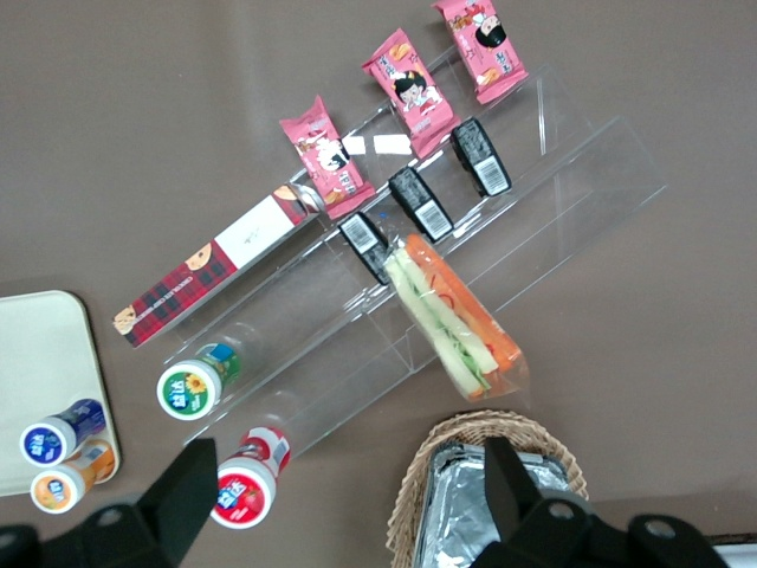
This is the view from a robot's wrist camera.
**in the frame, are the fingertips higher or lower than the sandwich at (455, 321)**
In the frame, the fingertips appear lower than the sandwich at (455, 321).

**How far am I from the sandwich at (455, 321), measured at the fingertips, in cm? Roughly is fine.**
The sandwich at (455, 321) is 21 centimeters away.

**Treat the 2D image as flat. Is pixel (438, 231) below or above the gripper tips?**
In the 2D image, pixel (438, 231) is above the gripper tips.

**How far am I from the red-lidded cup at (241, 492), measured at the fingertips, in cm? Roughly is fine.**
The red-lidded cup at (241, 492) is 26 centimeters away.

